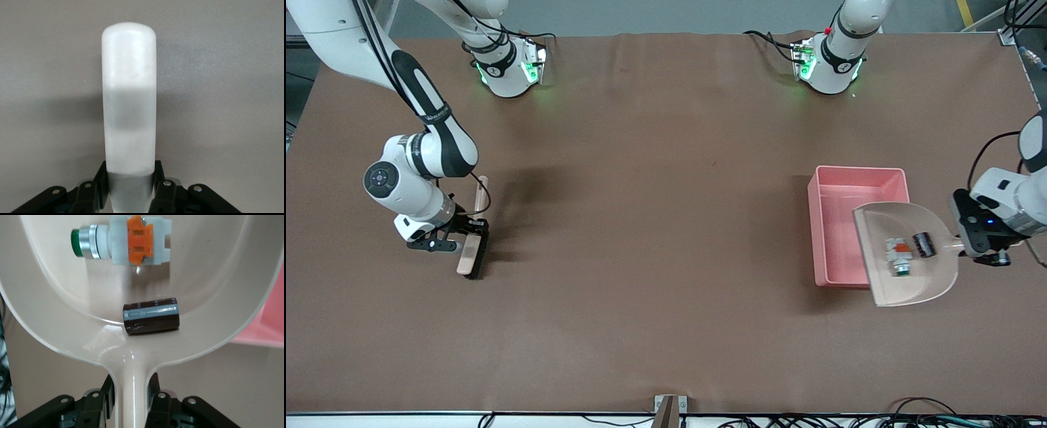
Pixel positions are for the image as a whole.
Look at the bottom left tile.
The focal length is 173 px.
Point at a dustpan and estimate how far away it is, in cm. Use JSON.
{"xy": [53, 317], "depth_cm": 15.7}
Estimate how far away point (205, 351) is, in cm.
14.3
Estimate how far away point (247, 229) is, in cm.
14.9
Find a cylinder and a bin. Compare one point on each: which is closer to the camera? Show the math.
Cylinder: at (151, 316), depth ≈ 16.7 cm
Bin: at (266, 330), depth ≈ 33.3 cm
Comparison: 16.7 < 33.3
Answer: cylinder
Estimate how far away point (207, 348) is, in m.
0.143
